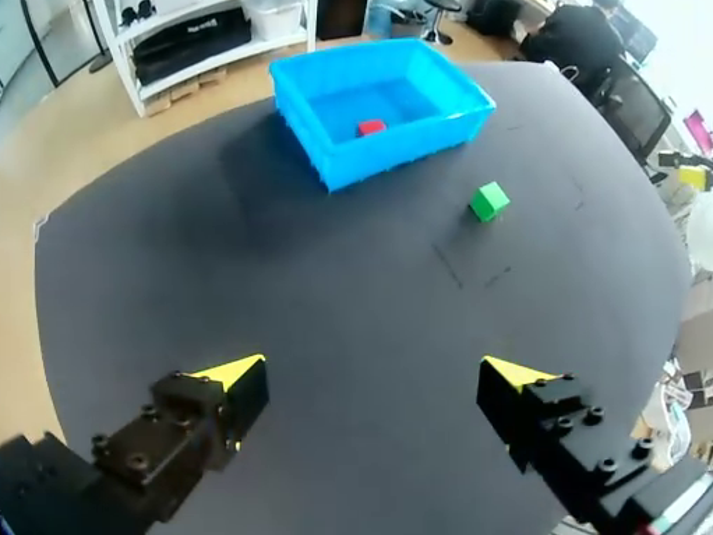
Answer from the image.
Give me the depth of point x=271, y=348. Give it in inches.
Answer:
about 9.5 in
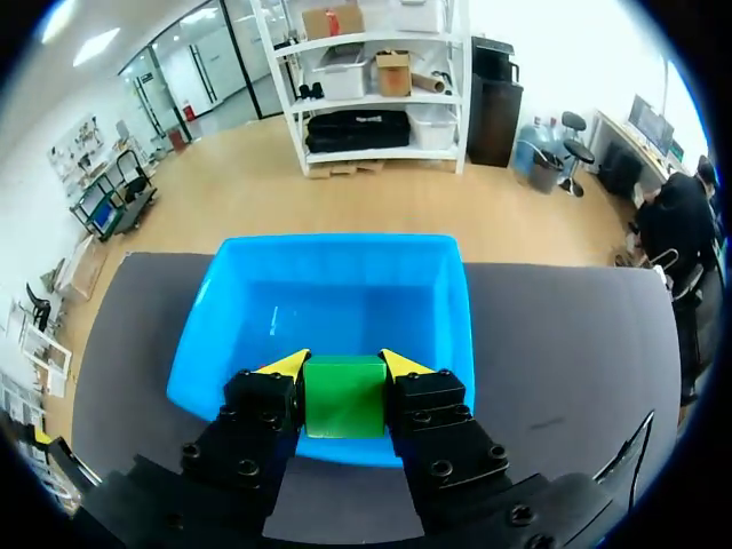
Give me the depth of the green cube near x=344, y=398. Give it in inches.
Answer:
about 3.4 in
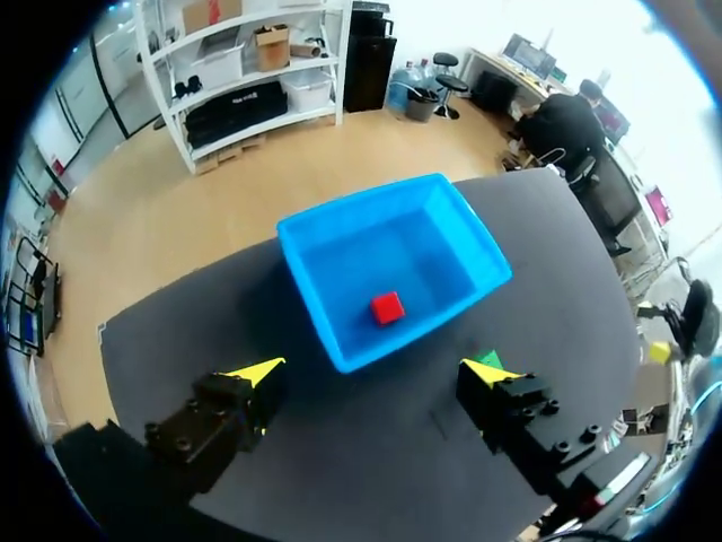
Give me the depth of point x=359, y=181. Give it in inches.
Answer:
about 50.3 in
